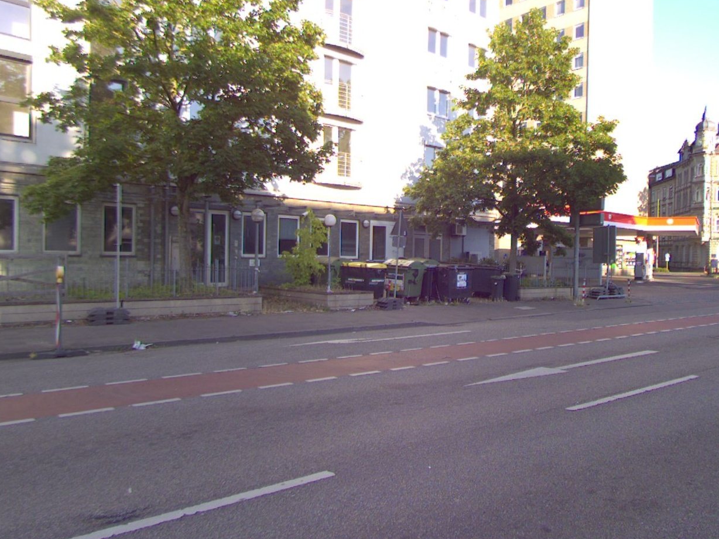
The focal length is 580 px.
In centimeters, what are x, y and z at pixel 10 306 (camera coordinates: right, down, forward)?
(-722, 75, 1265)

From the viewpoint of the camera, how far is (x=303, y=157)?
615 inches

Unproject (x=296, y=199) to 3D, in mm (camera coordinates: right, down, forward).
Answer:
(-2479, -2709, 23365)

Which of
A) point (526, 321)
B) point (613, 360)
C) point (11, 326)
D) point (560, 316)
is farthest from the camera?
point (560, 316)

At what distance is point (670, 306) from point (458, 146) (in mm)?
10314

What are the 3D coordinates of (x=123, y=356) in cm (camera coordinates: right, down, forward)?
(-388, 138, 991)

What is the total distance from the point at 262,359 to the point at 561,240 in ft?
66.1

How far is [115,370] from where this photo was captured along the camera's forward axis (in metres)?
8.48

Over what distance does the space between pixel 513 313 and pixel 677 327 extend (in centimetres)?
507

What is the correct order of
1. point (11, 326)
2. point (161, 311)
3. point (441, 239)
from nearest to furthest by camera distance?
point (11, 326), point (161, 311), point (441, 239)

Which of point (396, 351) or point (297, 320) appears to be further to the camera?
point (297, 320)

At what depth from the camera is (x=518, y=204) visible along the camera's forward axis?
80.8ft

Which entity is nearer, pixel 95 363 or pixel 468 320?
pixel 95 363

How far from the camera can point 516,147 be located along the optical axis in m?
20.0

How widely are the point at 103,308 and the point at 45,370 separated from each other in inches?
186

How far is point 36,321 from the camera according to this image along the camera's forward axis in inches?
508

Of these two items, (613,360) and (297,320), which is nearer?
(613,360)

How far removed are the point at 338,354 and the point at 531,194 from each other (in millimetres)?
14474

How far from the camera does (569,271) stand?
2396cm

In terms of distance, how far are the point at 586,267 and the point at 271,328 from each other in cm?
1837

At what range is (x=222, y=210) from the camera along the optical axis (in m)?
21.6

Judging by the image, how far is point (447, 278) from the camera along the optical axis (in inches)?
791

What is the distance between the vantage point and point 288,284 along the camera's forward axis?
19.3 metres
